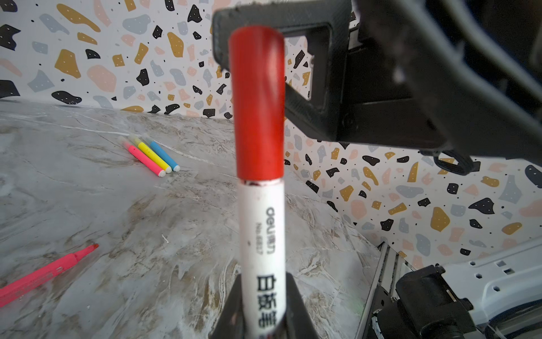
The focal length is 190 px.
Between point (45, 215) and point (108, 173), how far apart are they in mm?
108

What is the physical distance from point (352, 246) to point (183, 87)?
2.285 ft

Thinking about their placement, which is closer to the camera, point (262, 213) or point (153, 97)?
point (262, 213)

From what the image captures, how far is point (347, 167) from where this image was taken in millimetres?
661

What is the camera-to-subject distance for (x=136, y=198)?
33.9cm

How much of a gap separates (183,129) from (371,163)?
0.603 metres

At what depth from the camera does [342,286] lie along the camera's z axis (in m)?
0.402

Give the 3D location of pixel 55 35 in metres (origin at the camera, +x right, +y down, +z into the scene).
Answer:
(-0.437, -0.276, 0.394)

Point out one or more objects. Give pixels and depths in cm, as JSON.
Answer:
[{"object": "white-bodied pen", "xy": [261, 229], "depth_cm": 6.1}, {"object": "yellow pen", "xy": [152, 157], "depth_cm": 41.6}, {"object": "red cap", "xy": [257, 102], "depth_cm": 5.5}]

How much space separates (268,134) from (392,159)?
64.8 centimetres

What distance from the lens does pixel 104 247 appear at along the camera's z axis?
262mm

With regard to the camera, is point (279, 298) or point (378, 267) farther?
point (378, 267)

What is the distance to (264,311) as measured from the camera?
0.213 ft

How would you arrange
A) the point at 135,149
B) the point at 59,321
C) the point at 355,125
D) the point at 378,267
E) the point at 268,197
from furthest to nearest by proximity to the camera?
1. the point at 378,267
2. the point at 135,149
3. the point at 59,321
4. the point at 355,125
5. the point at 268,197

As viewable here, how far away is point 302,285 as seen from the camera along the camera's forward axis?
36.0cm

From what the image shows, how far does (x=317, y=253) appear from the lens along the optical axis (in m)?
0.442

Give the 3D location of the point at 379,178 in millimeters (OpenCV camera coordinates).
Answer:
(357, 2, 607)

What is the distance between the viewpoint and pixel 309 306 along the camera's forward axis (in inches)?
13.14
